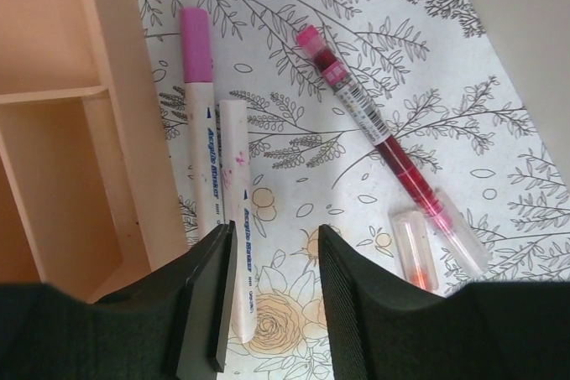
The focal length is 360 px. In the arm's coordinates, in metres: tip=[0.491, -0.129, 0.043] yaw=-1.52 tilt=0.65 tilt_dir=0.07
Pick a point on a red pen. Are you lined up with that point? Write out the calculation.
Red pen: at (473, 257)
Where the gripper would land if it went straight down: (276, 207)
Gap right in the image ≈ 0.094 m
Gap up in the image ≈ -0.022 m
Image right, in the arm's axes = (cos(yaw), sin(yaw)) = (cos(-1.52), sin(-1.52)) = (0.051, -0.999)
Image up, in the arm's axes = (-sin(yaw), cos(yaw)) = (0.999, 0.051)
Move = gap right × image right + gap up × image up = 0.094 × (0.051, -0.999) + (-0.022) × (0.999, 0.051) = (-0.017, -0.095) m
New position = tip + move = (0.491, -0.129) + (-0.017, -0.095) = (0.474, -0.224) m
Distance to move = √((-0.017)² + (-0.095)²) = 0.097 m
Lined up (within 0.02 m)? 0.097 ≥ 0.02, so no
